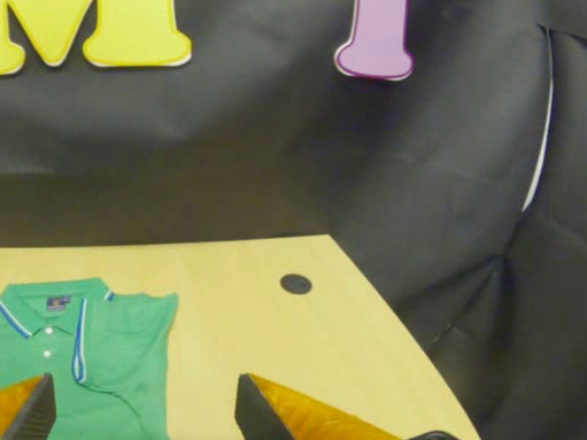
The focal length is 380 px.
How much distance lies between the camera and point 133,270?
54.3 cm

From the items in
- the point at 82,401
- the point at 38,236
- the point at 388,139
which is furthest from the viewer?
the point at 388,139

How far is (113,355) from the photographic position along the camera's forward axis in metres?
0.37

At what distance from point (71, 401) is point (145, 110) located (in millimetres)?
444

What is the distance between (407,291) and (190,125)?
0.58 meters

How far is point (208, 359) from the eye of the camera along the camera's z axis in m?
0.42

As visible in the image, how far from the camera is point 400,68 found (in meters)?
0.57

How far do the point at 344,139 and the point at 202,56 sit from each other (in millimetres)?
282

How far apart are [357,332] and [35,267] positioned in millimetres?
532

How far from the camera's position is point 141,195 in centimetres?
54.4

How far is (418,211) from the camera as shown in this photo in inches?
28.27

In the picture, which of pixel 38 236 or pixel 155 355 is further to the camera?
pixel 38 236

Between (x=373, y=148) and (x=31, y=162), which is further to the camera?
(x=373, y=148)

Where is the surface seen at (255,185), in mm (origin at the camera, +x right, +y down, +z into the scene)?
(-63, -66, 619)

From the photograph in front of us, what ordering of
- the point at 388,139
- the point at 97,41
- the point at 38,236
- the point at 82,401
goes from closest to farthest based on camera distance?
the point at 82,401 < the point at 97,41 < the point at 38,236 < the point at 388,139

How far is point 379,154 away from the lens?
0.66 m

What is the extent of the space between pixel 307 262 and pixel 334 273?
0.189 feet

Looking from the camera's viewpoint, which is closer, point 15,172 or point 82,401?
point 82,401

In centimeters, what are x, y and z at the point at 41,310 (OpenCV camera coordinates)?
(-33.6, 14.9, 40.1)

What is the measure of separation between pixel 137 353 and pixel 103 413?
10.2 centimetres

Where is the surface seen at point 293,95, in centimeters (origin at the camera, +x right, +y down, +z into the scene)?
(1.2, -21.3, 53.9)

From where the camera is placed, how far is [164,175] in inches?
21.15

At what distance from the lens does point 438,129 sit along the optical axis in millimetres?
659
